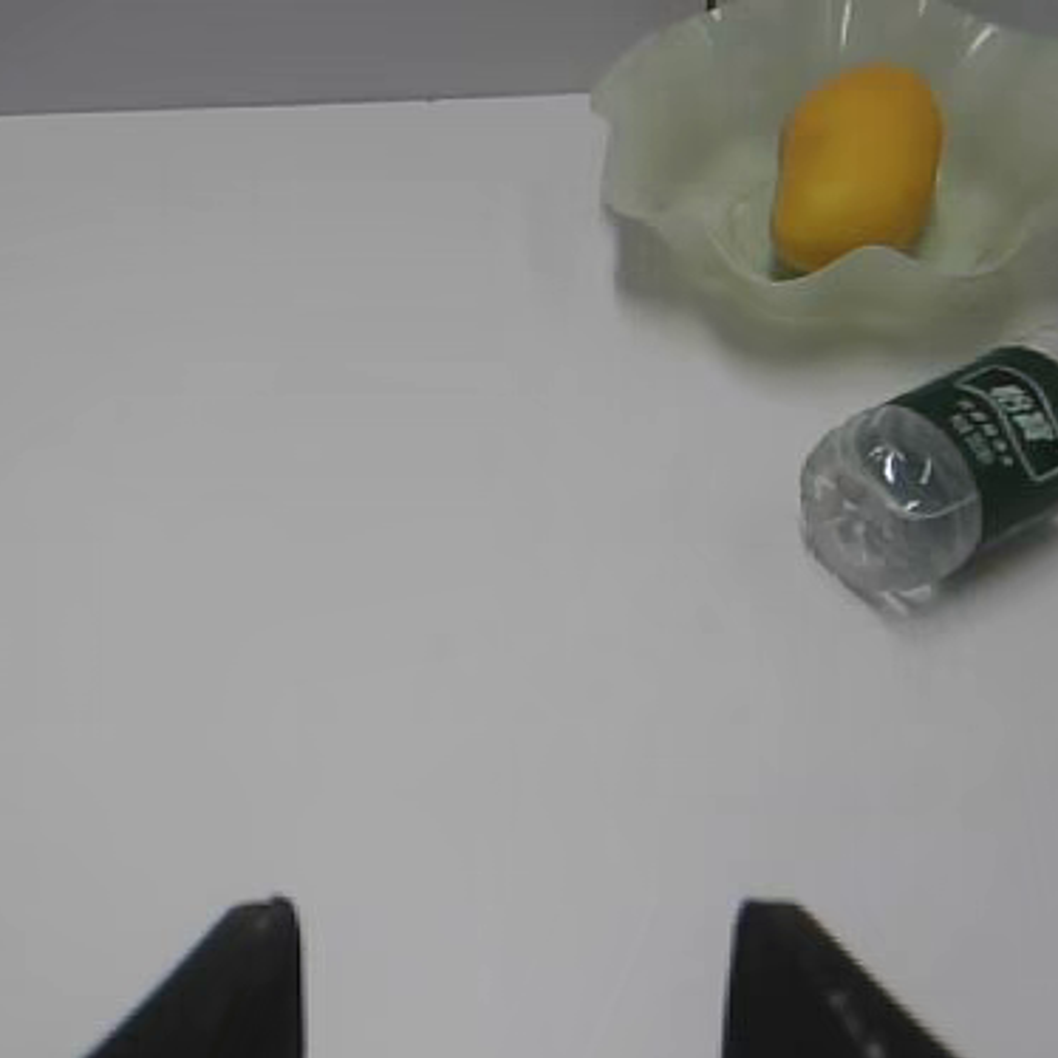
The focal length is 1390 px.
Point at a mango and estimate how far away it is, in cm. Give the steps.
Position in the image: (864, 140)
Endpoints: (782, 159), (934, 177)
Size in the image = √((934 - 782)² + (177 - 159)²) = 153 px
Real size ≈ 5.9 cm
Depth = focal length × real size / size in the image = 1390 × 5.9 / 153 = 53.6 cm
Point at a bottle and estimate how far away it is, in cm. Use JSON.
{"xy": [1039, 431], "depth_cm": 42.7}
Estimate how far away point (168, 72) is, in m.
0.678
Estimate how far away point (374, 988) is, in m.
0.370
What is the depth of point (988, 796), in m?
0.402
